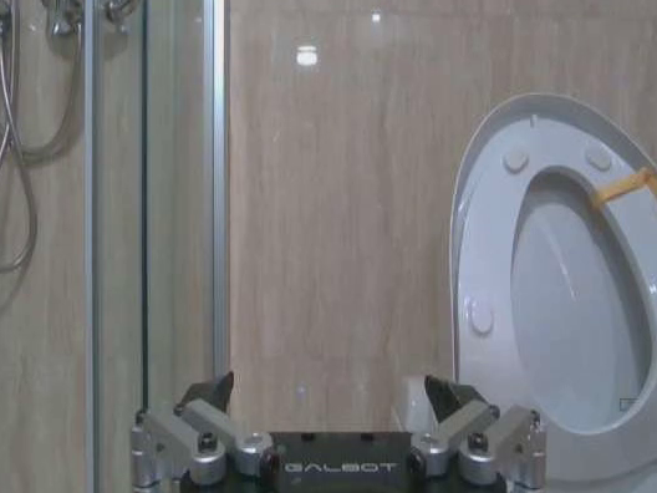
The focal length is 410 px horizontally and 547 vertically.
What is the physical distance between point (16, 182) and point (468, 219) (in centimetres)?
93.3

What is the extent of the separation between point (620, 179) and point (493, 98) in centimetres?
35.7

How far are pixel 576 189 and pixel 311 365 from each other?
0.549 m

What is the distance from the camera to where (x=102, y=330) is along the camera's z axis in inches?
16.35

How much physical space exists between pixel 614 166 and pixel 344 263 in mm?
497

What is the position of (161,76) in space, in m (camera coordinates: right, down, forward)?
(-0.243, -0.184, 0.576)

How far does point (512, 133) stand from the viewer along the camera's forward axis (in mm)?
692

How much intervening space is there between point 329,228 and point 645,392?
0.574 metres

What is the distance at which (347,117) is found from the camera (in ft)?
2.979

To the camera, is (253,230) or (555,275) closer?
(555,275)

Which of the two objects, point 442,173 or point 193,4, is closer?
point 193,4

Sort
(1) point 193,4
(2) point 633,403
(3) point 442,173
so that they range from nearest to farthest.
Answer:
(2) point 633,403 < (1) point 193,4 < (3) point 442,173

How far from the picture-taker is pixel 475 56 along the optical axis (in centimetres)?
94.4

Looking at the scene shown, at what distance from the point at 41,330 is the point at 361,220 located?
72.4cm

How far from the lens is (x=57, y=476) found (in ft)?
2.748

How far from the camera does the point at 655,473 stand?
0.535 m

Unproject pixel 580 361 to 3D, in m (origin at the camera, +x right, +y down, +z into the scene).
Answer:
(0.395, 0.136, 0.643)

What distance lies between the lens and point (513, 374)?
55.8 cm

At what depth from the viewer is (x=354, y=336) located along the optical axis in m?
0.878

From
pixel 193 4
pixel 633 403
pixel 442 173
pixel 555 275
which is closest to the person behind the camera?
pixel 633 403

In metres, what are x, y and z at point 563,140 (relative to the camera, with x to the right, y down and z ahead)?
(0.383, -0.131, 0.677)

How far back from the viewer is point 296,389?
0.855 m
